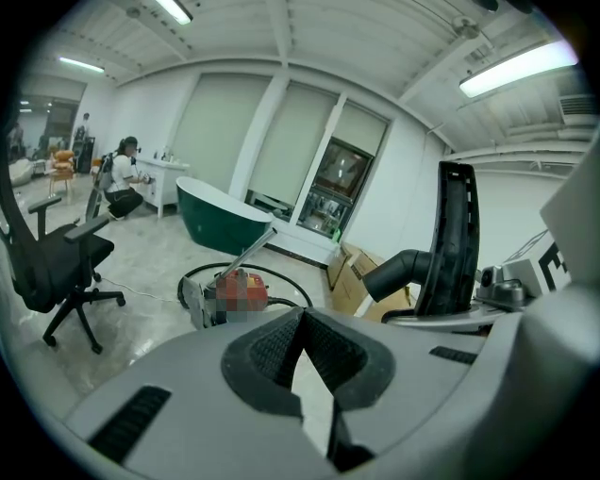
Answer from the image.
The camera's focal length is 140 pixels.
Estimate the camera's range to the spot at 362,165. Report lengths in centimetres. approximately 193.8 centimetres
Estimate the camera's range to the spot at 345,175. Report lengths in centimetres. approximately 200.9 centimetres
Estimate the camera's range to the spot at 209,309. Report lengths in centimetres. approximately 58.3 centimetres
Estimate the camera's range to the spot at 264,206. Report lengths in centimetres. approximately 238.3 centimetres
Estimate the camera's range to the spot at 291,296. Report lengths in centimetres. approximately 137.4 centimetres
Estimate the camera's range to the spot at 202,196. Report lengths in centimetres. approximately 162.1 centimetres
